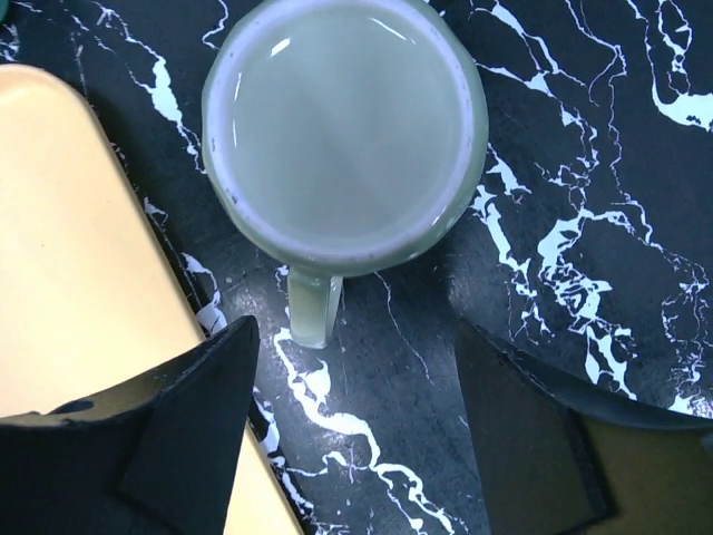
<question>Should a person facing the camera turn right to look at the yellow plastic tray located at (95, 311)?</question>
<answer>yes</answer>
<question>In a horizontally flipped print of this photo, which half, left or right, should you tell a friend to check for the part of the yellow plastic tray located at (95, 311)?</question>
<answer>right</answer>
